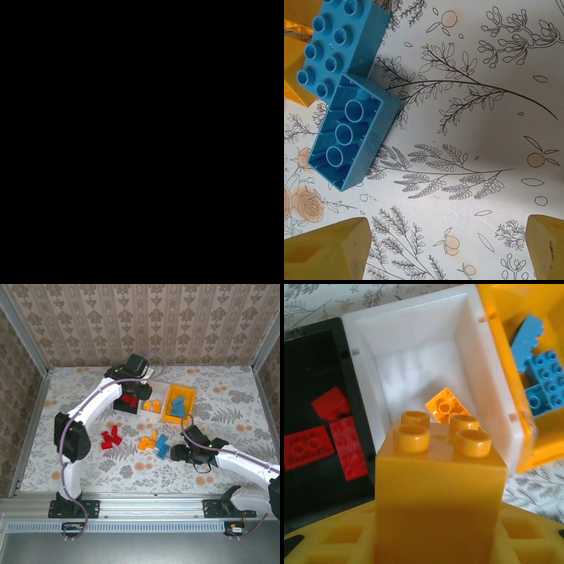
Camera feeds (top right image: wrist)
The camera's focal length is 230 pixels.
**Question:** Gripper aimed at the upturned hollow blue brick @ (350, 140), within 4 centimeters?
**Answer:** Nope.

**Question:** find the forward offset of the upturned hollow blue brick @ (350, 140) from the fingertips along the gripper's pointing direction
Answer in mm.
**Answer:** 54 millimeters.

